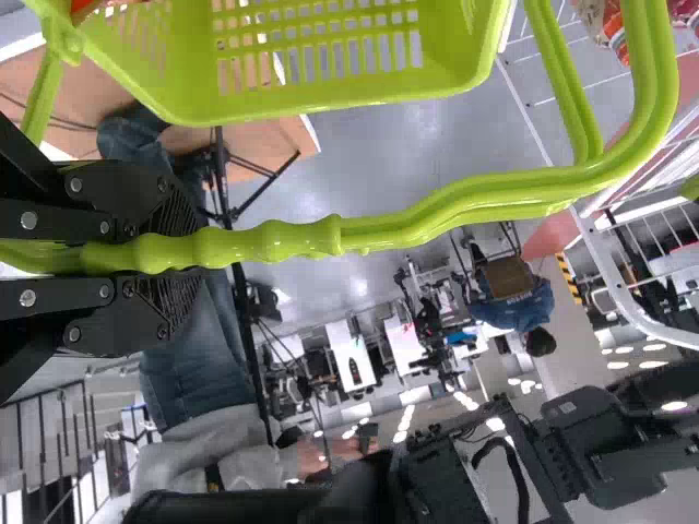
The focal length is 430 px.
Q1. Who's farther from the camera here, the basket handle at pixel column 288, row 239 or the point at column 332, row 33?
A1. The point at column 332, row 33 is deeper.

